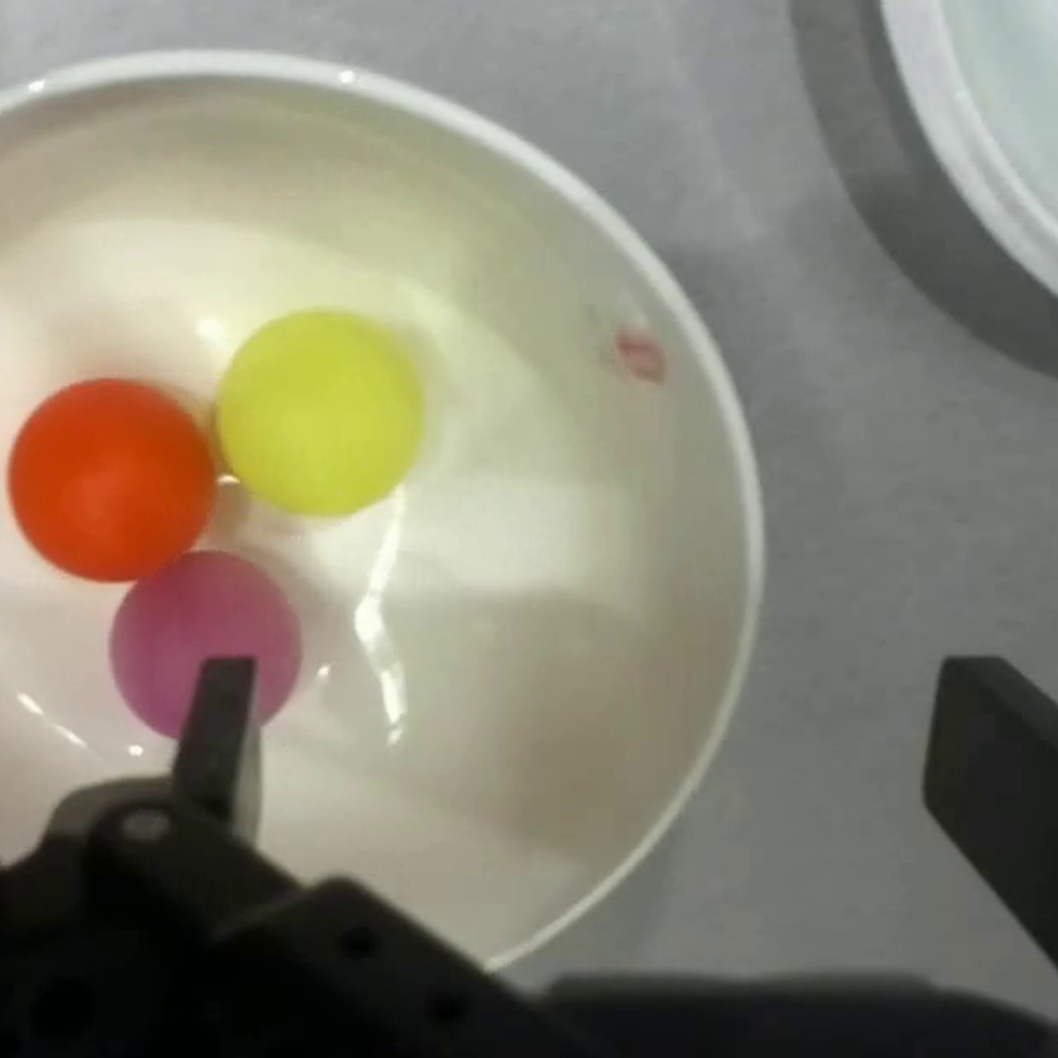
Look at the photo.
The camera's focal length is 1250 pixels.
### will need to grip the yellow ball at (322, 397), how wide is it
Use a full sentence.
From the image, the width of the yellow ball at (322, 397) is estimated at 3.8 centimeters.

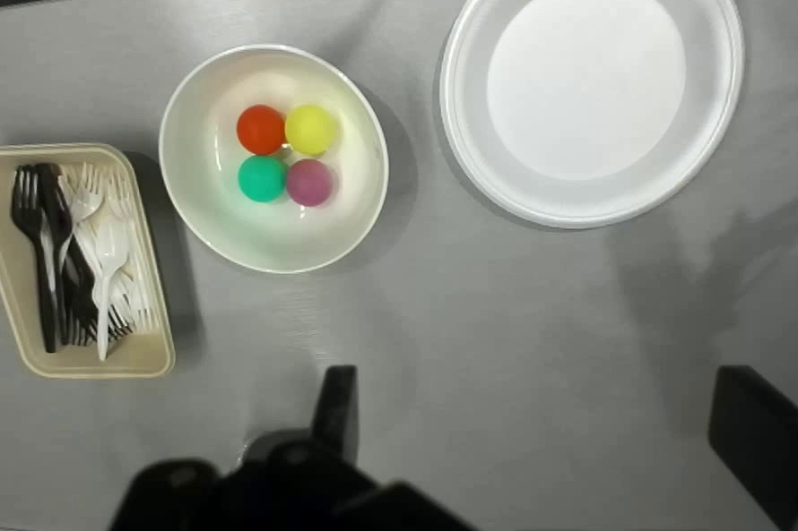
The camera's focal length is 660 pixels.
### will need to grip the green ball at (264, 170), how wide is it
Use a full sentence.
From the image, the width of the green ball at (264, 170) is estimated at 3.8 centimeters.

